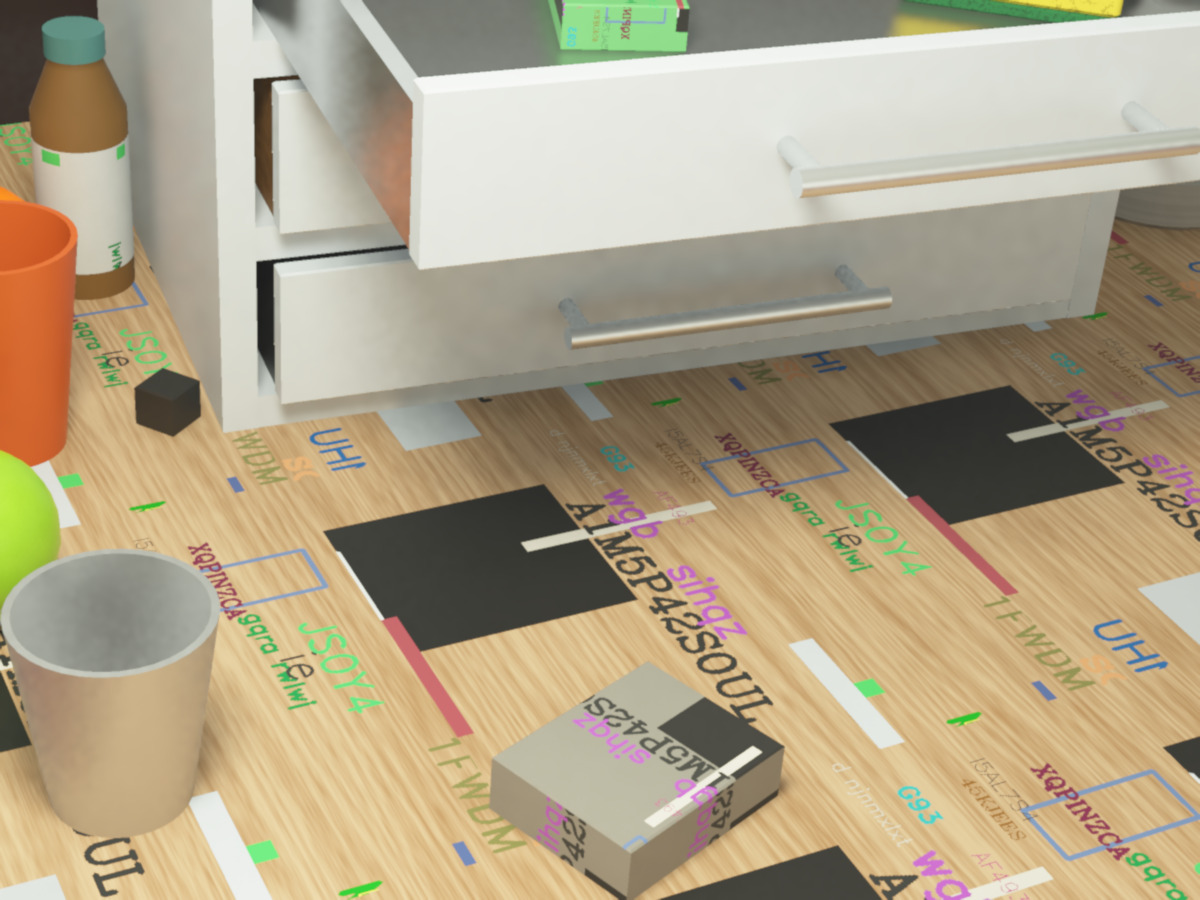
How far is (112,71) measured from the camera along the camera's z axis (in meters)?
1.232

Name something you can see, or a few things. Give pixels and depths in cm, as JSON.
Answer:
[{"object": "cup", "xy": [119, 720], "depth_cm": 79.2}, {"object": "block", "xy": [167, 402], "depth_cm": 105.1}]

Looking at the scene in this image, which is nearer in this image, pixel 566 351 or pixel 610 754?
pixel 610 754

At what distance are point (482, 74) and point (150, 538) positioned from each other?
0.312m

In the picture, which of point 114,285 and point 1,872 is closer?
point 1,872

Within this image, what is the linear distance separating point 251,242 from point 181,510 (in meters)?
0.124

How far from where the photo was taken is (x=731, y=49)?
3.249 feet

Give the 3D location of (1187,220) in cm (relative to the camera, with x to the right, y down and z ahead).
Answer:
(34.1, -13.3, 131.4)

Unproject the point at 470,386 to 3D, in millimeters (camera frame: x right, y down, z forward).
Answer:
(-63, -31, 1105)

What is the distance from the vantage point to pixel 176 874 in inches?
32.19

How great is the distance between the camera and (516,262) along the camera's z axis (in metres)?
1.062

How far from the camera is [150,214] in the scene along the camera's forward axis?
3.865ft

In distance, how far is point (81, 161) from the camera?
1123 millimetres

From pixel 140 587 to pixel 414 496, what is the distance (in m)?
0.210

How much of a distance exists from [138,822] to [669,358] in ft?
1.358

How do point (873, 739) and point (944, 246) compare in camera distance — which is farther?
point (944, 246)

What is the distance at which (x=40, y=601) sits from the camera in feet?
2.715

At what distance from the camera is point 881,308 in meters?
1.111
